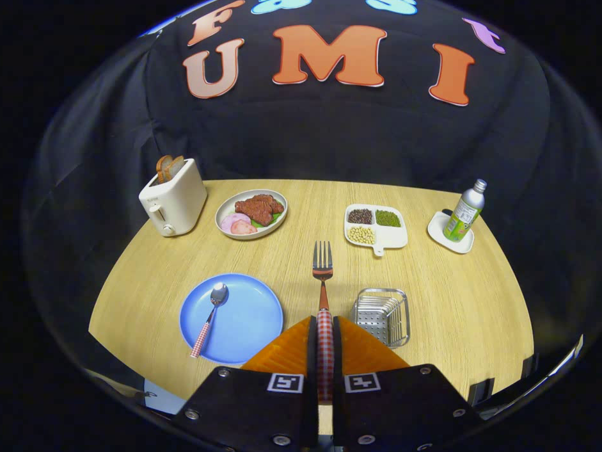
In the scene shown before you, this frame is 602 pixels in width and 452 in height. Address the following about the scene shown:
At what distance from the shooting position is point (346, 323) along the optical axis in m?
0.117

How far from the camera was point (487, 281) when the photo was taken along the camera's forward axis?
12.52 inches

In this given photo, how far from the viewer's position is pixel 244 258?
1.473ft

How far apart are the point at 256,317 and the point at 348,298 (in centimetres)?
17.0

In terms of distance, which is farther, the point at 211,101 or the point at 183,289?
the point at 211,101

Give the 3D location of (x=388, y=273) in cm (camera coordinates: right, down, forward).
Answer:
(17.3, 10.9, 38.2)

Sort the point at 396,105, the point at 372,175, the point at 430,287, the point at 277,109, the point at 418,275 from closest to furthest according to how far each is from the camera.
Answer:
1. the point at 430,287
2. the point at 418,275
3. the point at 396,105
4. the point at 277,109
5. the point at 372,175

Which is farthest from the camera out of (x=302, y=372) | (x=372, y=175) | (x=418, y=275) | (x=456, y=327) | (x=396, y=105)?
(x=372, y=175)

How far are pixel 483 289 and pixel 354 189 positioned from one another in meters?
0.494

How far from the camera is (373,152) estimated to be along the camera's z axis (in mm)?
645

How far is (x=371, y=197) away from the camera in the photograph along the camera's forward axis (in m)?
0.588

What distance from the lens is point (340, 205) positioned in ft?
1.866

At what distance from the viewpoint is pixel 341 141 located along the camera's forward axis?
0.642 metres

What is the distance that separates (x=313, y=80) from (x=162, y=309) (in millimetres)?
796

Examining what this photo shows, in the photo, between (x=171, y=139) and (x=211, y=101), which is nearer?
(x=211, y=101)

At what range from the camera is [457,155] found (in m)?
0.554

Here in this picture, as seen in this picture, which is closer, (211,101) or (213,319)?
(213,319)

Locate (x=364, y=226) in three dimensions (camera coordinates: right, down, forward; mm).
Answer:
(149, 0, 473)

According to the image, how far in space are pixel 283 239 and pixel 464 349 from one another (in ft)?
1.557

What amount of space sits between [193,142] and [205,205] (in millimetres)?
428

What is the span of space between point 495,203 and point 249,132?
1.041 meters

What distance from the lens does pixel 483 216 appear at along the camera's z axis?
25.77 inches

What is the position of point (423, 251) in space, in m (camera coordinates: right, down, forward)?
(0.277, 0.065, 0.414)
